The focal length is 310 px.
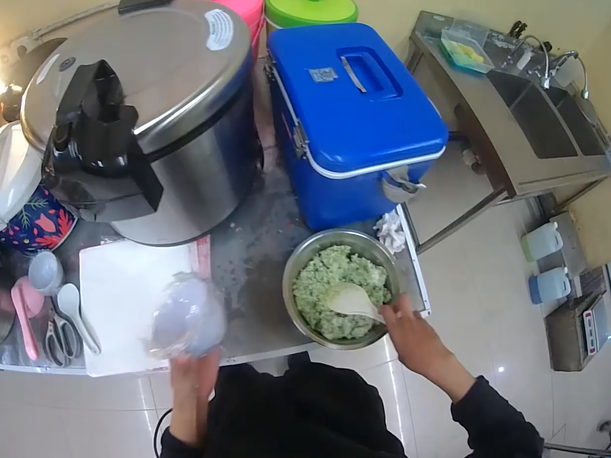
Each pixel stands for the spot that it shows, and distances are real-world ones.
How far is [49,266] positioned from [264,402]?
0.865m

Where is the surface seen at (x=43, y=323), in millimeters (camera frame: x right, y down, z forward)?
(-543, 208, 441)

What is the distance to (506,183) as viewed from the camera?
774mm

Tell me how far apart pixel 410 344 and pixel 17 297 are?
2.449ft

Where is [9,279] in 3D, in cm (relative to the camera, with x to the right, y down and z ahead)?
(-70.0, 12.9, 45.8)

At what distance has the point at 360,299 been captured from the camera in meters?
0.522

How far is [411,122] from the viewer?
414 mm

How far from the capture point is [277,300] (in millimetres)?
563

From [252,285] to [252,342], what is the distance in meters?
0.110

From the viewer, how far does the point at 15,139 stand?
390 mm

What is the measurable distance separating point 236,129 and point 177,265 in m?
0.290

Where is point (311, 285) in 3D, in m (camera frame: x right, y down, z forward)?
(0.012, 0.103, 0.554)

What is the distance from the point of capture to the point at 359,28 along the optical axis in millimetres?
478

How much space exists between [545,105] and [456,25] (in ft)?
1.823

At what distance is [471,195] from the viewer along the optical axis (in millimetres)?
1710

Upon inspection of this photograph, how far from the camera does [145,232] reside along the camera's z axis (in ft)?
1.809

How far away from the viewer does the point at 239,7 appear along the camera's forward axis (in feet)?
1.761

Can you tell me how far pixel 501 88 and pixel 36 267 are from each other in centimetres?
214.4
